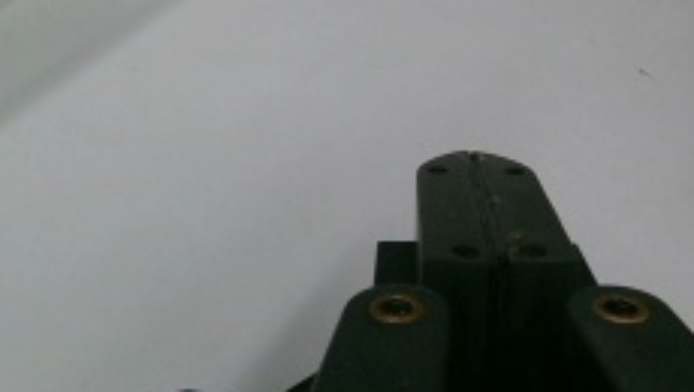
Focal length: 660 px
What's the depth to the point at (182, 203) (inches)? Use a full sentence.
From the viewpoint of this photo, the point at (182, 203) is 6.4 in away.

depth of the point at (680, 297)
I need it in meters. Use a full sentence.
From where the picture was taken, the point at (680, 297) is about 0.146 m away.

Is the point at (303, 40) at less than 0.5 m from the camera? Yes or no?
Yes

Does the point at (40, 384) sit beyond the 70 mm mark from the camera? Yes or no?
Yes

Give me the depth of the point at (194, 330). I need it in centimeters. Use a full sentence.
The range from the camera to the point at (194, 330) is 14.2 cm.

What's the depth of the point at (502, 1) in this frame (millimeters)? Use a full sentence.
Seen from the camera, the point at (502, 1) lies at a depth of 209 mm.

